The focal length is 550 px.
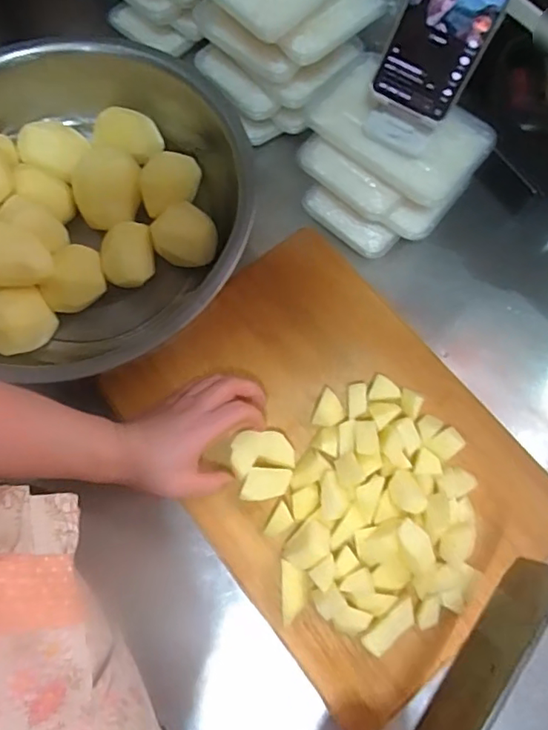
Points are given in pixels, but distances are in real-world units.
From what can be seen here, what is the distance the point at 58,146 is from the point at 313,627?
0.575 meters

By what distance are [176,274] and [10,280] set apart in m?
0.172

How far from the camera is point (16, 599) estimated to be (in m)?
0.240

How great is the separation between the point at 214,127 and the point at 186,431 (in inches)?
13.91

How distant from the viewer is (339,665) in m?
0.494

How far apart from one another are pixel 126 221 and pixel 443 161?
0.338 metres

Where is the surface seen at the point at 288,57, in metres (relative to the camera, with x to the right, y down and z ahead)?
(0.014, -0.296, 0.503)

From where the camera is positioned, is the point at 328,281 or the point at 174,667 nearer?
the point at 174,667

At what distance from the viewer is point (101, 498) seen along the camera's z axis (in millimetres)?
588

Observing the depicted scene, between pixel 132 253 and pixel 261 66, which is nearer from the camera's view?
pixel 261 66

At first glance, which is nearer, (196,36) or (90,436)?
(90,436)

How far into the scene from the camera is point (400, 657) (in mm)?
494

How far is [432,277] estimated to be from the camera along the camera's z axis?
631mm

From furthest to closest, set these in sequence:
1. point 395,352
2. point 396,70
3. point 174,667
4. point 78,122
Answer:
point 78,122 → point 395,352 → point 174,667 → point 396,70

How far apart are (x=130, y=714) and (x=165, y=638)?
0.154 metres

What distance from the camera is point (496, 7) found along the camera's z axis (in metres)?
0.409

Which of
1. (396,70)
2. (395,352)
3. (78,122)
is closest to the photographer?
(396,70)

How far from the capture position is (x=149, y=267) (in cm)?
59.5

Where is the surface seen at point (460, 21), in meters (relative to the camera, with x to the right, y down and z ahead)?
(0.151, -0.280, 0.426)

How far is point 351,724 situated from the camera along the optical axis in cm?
49.3

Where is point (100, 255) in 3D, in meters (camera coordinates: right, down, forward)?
(-0.190, -0.122, 0.589)

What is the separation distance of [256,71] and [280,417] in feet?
1.194

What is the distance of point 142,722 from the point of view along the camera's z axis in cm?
40.0
